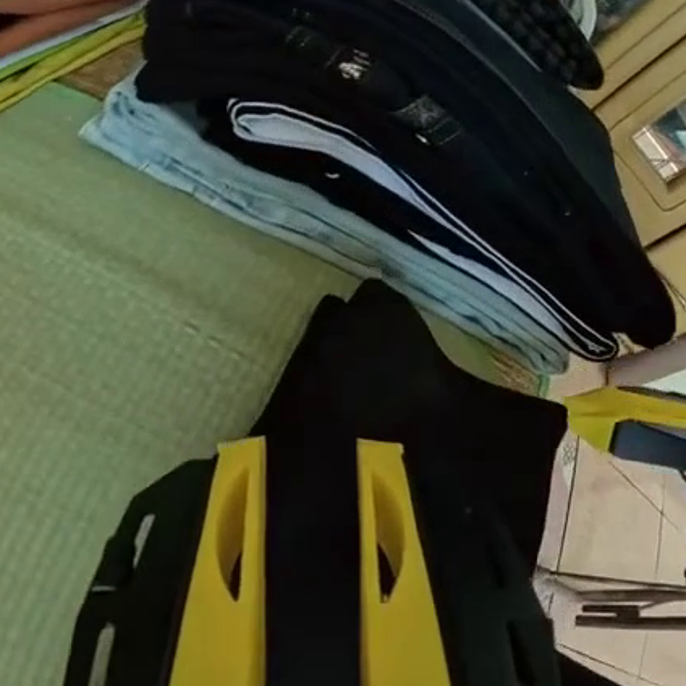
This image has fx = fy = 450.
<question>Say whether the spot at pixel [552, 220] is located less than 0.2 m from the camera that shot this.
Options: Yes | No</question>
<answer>No</answer>
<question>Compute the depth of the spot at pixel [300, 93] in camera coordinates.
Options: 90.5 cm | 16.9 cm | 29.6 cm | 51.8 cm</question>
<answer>29.6 cm</answer>
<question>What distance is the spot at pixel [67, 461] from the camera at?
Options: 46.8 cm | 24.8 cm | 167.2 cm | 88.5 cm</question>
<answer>24.8 cm</answer>
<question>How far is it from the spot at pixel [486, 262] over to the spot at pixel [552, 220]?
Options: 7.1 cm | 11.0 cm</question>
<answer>7.1 cm</answer>
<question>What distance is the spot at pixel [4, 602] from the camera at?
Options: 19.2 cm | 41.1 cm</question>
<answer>19.2 cm</answer>
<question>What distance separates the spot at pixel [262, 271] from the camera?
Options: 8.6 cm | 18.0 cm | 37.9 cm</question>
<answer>37.9 cm</answer>
